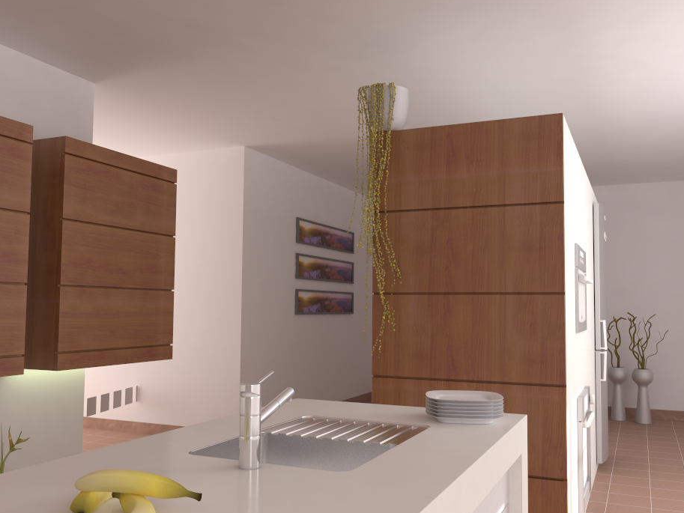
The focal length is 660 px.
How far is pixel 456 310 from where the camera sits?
121 inches

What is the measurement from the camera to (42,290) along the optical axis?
3425 millimetres

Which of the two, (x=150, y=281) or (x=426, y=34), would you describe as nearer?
(x=426, y=34)

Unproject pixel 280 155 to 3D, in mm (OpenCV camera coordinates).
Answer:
(-554, -911, 6008)

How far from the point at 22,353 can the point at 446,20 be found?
256 cm

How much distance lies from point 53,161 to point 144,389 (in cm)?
299

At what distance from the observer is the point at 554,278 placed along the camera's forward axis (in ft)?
9.53

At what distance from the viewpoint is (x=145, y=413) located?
589 cm

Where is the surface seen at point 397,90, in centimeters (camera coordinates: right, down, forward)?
(27, -81, 325)

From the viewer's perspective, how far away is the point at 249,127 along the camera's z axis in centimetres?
510

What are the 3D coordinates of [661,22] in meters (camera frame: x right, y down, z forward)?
(1.52, -1.11, 3.16)

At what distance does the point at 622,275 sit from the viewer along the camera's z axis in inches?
281

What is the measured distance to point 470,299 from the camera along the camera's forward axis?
3048 mm

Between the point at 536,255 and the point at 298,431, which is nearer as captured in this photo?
the point at 298,431

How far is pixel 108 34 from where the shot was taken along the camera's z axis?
339cm

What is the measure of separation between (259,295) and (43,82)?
8.63 ft

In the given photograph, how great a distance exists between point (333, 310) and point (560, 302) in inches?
176

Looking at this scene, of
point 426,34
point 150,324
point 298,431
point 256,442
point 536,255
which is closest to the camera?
point 256,442

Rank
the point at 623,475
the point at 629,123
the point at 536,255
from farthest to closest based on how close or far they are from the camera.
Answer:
the point at 629,123, the point at 623,475, the point at 536,255

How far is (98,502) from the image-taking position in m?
1.07

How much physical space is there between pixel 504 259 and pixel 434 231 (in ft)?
1.17

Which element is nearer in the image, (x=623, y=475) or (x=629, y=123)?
(x=623, y=475)

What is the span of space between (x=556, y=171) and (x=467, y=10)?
2.80 feet
